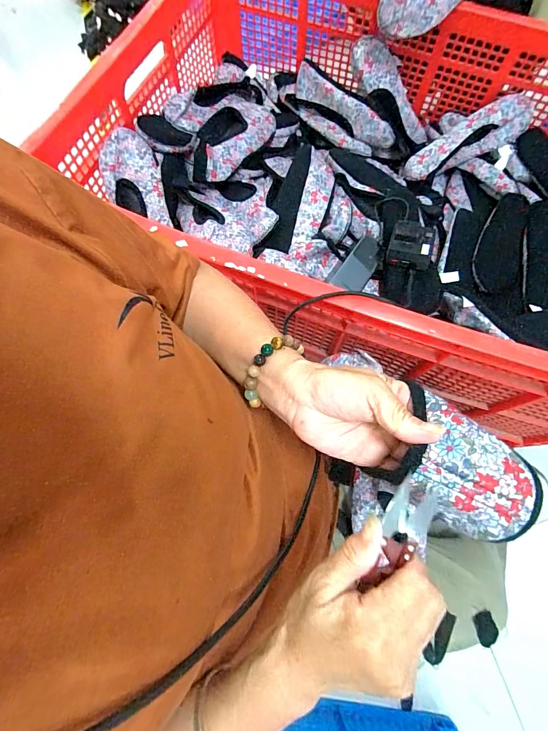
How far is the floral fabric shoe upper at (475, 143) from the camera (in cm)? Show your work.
Opposite edges: (403, 169), (533, 108)
True size parallel to the image plane ~ 31.1 cm
Apparent size = sqrt((533 - 403)**2 + (169 - 108)**2) = 144 px
Focal length ~ 350 px
Depth = focal length * true size / apparent size = 350 * 31.1 / 144 = 75.6 cm
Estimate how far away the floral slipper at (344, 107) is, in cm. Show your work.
Opposite edges: (294, 84), (389, 152)
True size parallel to the image plane ~ 25.9 cm
Apparent size = sqrt((389 - 294)**2 + (152 - 84)**2) = 117 px
Depth = focal length * true size / apparent size = 350 * 25.9 / 117 = 77.5 cm
